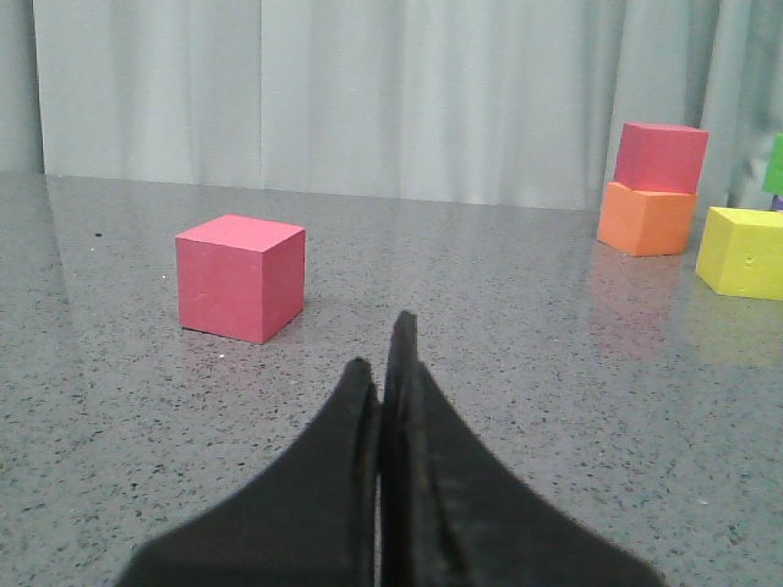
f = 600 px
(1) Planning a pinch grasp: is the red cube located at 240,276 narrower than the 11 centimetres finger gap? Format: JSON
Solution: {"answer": true}
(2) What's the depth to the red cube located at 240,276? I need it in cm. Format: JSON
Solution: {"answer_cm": 35.8}
